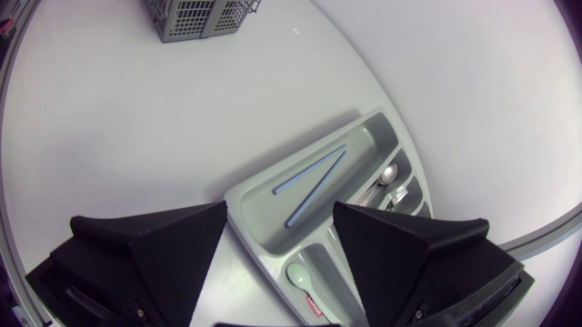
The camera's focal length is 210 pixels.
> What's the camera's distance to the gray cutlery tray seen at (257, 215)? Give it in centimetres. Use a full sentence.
As far as I can tell, the gray cutlery tray seen at (257, 215) is 22.4 cm from the camera.
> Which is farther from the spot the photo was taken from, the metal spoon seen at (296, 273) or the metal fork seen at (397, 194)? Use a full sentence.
As for the metal spoon seen at (296, 273) and the metal fork seen at (397, 194), the farther away is the metal fork.
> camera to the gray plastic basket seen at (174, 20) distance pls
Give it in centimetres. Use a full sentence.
The gray plastic basket seen at (174, 20) sits 20.8 cm from the camera.
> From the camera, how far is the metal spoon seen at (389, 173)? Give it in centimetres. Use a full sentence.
In camera coordinates, the metal spoon seen at (389, 173) has a depth of 36.8 cm.
